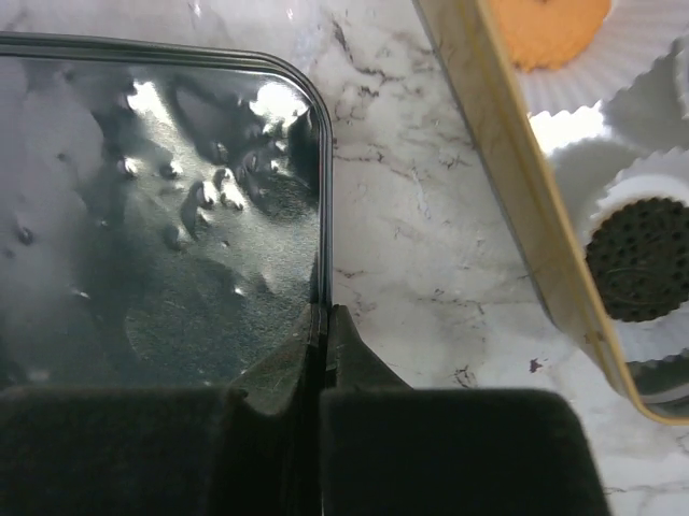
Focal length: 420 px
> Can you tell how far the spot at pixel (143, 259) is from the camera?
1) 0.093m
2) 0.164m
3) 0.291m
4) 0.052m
2
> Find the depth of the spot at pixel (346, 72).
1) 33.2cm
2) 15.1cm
2
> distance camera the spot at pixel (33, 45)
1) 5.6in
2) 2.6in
1
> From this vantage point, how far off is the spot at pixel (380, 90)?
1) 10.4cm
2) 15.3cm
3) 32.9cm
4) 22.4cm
2
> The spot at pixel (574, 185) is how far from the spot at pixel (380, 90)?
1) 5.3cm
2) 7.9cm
2
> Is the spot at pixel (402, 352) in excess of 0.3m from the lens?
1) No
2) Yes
1
